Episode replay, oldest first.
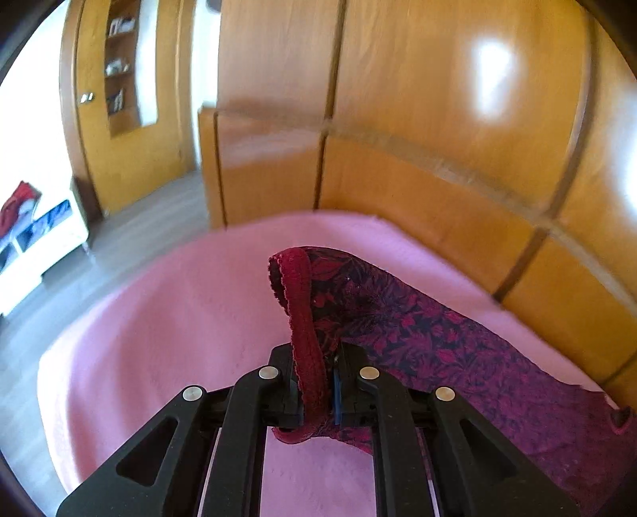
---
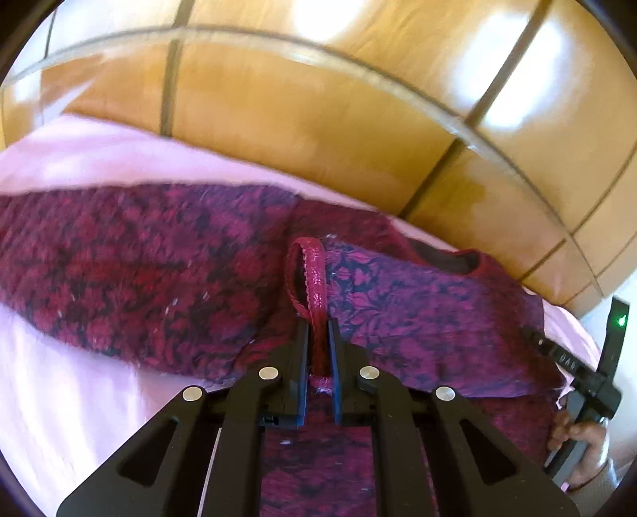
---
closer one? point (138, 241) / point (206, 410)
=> point (206, 410)
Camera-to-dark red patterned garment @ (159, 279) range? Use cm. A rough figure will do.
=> 12
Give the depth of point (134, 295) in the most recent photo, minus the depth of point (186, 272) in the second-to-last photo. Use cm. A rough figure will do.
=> -16
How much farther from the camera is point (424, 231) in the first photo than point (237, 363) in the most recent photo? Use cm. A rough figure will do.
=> 22
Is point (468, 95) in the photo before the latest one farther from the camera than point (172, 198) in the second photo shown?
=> Yes
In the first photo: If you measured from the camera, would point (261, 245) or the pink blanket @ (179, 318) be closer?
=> pink blanket @ (179, 318)
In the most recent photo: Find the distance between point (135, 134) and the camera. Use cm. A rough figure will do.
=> 20
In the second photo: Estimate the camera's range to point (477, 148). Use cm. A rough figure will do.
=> 24
